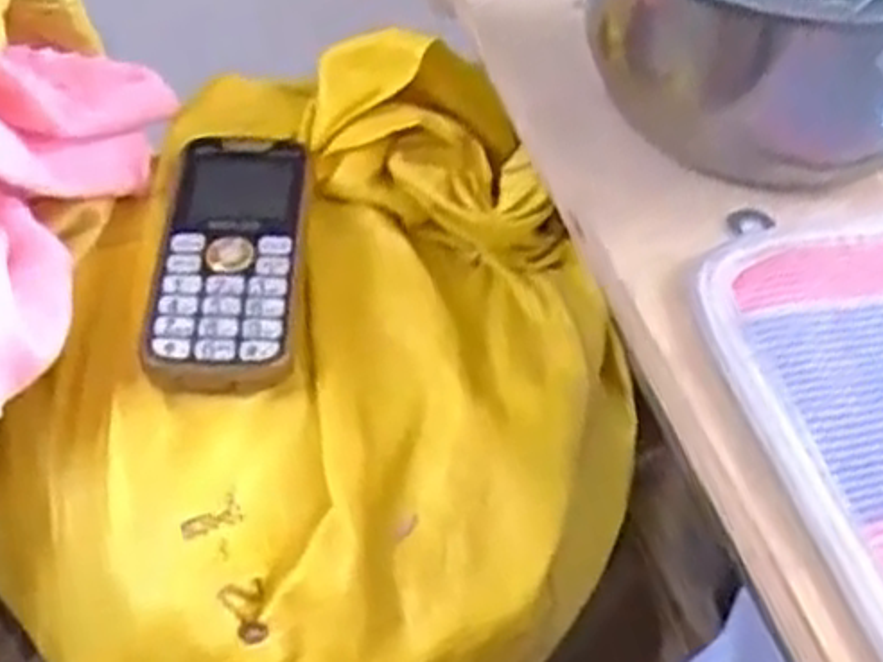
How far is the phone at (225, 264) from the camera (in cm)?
50.9
